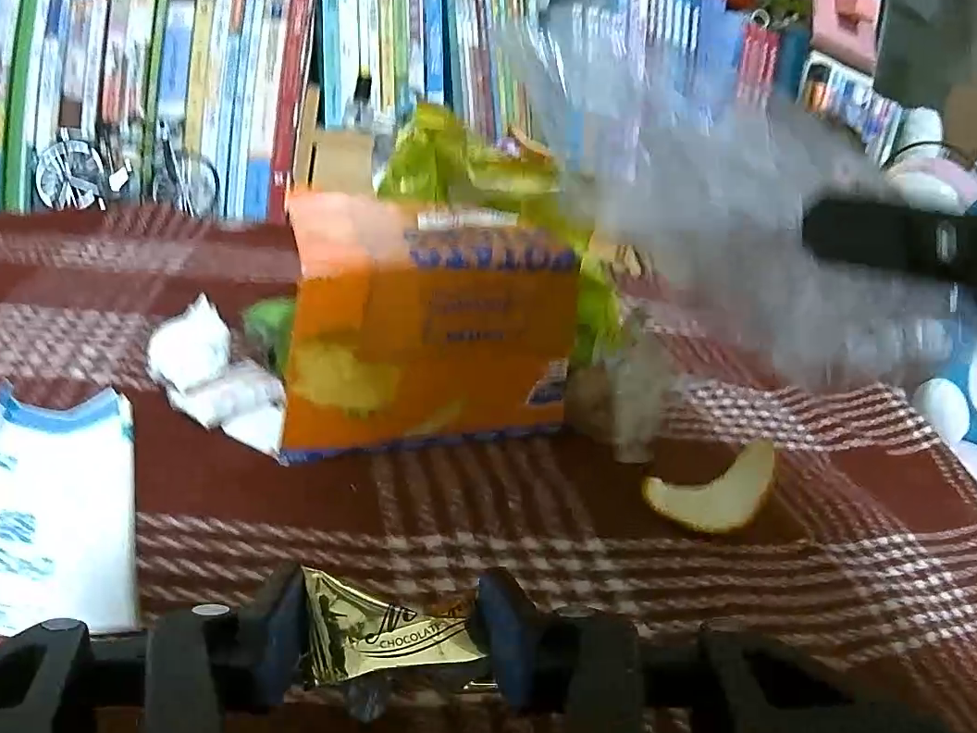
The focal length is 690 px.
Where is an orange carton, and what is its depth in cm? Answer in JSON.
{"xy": [436, 321], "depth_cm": 24.7}
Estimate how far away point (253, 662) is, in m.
0.093
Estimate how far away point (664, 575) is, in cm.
24.1
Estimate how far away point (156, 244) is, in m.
0.466
